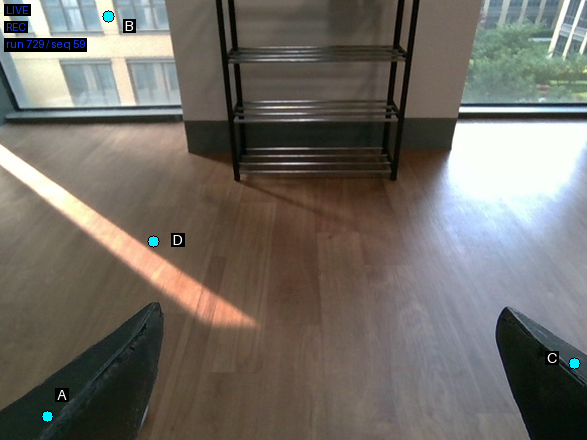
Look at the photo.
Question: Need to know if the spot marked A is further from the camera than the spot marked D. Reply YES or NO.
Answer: NO.

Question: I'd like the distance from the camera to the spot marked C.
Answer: 0.075 metres.

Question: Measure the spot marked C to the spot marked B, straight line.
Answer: 1.827 metres.

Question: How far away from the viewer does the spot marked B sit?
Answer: 1.533 metres.

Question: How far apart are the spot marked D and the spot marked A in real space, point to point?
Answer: 0.974 metres.

